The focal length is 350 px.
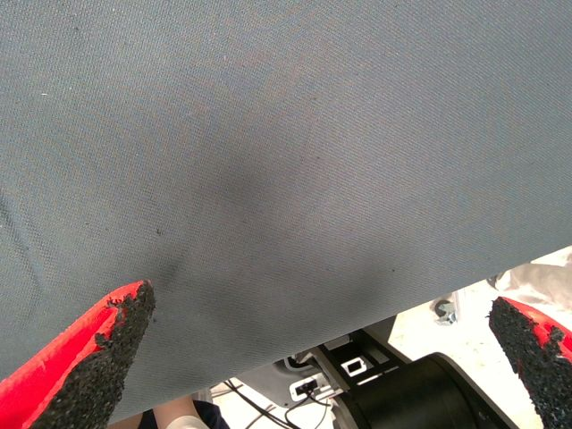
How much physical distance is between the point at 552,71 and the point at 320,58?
0.404 ft

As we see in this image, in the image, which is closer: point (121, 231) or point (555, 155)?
point (121, 231)

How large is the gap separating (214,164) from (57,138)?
53 mm

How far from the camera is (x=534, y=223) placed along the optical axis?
0.196 meters

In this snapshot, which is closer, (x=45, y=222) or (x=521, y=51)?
(x=45, y=222)

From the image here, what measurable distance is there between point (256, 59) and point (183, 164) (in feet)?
0.155

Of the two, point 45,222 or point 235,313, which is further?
point 235,313

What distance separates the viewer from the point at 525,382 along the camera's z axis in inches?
3.26

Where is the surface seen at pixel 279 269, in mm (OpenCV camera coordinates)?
(-6, 23, 155)

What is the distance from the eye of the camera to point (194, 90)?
12.5 centimetres

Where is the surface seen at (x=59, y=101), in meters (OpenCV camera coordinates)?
(-0.077, -0.039, 0.114)

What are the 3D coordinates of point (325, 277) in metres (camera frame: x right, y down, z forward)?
(0.016, 0.028, 0.164)

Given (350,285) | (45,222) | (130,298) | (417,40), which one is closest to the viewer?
(130,298)

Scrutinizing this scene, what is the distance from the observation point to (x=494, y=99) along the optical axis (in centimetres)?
16.5

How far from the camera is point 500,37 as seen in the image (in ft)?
0.513

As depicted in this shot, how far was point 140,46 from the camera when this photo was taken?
0.116 meters

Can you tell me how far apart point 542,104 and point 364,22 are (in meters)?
0.107

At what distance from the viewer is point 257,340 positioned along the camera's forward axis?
0.163 m

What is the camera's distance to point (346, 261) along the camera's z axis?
165mm

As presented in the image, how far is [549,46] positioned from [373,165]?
106 mm

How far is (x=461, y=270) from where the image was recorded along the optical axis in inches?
7.44

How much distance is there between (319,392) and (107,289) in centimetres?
87.9

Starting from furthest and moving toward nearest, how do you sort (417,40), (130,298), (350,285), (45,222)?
(350,285)
(417,40)
(45,222)
(130,298)
